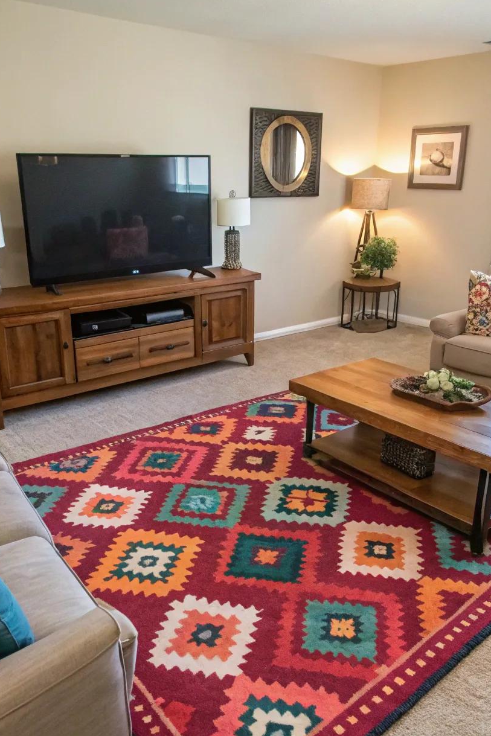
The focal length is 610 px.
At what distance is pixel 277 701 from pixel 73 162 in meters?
3.20

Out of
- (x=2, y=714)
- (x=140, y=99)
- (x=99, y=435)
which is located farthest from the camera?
(x=140, y=99)

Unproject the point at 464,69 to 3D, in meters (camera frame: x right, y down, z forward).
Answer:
(1.82, -2.47, 5.22)

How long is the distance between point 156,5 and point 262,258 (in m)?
2.12

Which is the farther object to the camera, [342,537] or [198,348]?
[198,348]

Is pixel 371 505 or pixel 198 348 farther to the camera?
pixel 198 348

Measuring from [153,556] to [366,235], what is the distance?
4.40 metres

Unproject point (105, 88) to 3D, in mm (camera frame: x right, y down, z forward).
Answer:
(-918, -1829, 4139)

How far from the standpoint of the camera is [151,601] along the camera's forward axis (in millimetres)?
2170

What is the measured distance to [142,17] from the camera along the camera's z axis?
4038mm

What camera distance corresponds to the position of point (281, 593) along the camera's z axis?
2.22 m

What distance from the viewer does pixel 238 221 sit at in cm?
459

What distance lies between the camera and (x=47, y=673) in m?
1.19

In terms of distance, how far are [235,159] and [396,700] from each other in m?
4.16

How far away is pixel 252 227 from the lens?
5.21 metres

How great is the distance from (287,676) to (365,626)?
36 cm

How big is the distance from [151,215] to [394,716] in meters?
3.40

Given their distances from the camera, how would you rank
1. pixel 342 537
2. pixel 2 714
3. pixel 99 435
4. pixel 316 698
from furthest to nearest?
pixel 99 435 → pixel 342 537 → pixel 316 698 → pixel 2 714

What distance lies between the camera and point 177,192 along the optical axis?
14.1 ft

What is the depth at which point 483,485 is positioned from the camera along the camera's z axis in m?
2.36

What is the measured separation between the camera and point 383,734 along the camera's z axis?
164cm

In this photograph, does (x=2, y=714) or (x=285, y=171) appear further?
(x=285, y=171)

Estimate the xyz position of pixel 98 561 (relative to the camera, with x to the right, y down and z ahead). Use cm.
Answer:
(-58, 76, 239)
